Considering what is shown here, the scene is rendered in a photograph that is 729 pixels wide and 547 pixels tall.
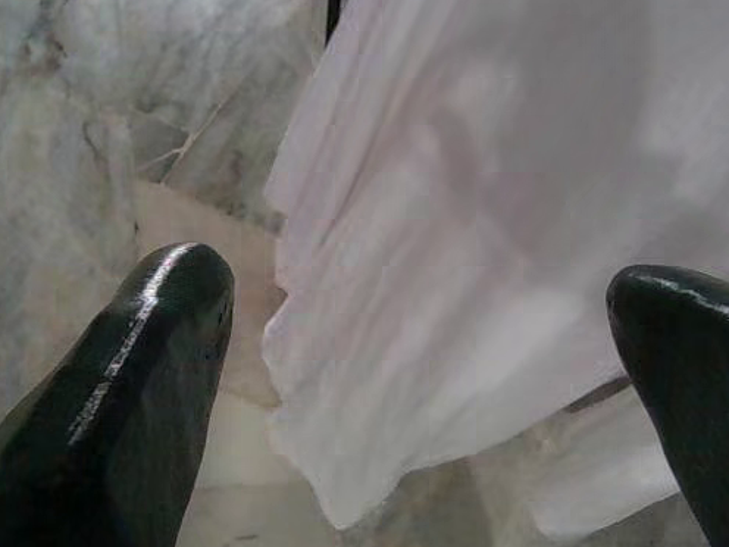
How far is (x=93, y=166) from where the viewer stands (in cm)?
80.3

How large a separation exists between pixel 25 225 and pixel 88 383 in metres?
0.80

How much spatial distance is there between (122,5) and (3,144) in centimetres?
30.0

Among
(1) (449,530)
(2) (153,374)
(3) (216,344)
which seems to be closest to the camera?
(2) (153,374)

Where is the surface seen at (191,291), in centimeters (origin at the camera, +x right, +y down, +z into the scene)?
(-2.4, 0.2, 8.4)

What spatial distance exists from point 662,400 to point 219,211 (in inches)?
29.85

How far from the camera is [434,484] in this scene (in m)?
0.69

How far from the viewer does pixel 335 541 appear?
65.4cm

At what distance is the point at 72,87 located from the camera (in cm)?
85.2

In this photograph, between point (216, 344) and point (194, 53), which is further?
point (194, 53)

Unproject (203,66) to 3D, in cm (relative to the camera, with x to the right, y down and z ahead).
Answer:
(-24.4, -31.4, 89.9)

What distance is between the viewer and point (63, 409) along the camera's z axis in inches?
2.45

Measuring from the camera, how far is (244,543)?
641 millimetres

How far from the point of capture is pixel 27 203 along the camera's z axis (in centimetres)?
76.9

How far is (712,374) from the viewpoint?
7.6 cm

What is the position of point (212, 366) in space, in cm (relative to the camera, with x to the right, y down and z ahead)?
(-2.3, 1.4, 9.3)

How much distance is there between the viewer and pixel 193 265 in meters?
0.09

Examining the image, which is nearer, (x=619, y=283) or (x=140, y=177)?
(x=619, y=283)

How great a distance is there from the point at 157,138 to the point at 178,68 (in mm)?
133

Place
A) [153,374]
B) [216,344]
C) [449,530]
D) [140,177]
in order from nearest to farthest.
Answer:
[153,374]
[216,344]
[449,530]
[140,177]

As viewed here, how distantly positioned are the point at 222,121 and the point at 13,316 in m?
0.37

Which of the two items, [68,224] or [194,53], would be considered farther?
[194,53]
